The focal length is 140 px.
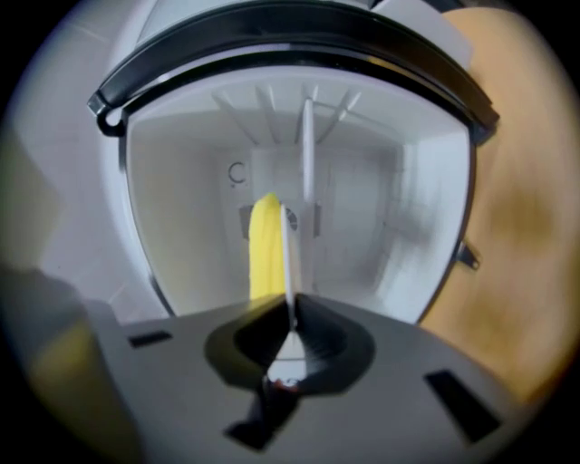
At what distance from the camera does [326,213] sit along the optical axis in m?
0.31

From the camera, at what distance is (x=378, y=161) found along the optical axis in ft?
0.90

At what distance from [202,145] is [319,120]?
0.19 m

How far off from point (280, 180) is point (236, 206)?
0.12 metres

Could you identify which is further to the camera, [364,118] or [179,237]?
[179,237]

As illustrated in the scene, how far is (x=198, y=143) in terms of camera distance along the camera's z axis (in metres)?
0.17

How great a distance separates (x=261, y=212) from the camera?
0.13 meters

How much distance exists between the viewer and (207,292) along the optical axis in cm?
21.5

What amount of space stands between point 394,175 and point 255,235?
0.29m

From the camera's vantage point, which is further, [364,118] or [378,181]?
[378,181]

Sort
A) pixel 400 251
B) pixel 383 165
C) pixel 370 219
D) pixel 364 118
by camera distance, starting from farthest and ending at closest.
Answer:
1. pixel 370 219
2. pixel 383 165
3. pixel 400 251
4. pixel 364 118

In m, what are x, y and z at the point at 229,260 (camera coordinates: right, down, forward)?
(-0.162, 0.081, 0.328)

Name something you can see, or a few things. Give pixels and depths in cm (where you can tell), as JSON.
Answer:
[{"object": "plate", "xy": [287, 258]}, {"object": "corn", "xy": [265, 249], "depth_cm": 12.9}]

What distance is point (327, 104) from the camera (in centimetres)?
10.7

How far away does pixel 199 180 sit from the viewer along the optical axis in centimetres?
20.6

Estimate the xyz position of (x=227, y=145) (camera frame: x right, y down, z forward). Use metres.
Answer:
(-0.120, -0.156, 0.217)

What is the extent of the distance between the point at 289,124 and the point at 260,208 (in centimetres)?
12.8

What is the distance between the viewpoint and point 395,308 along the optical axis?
0.23 meters
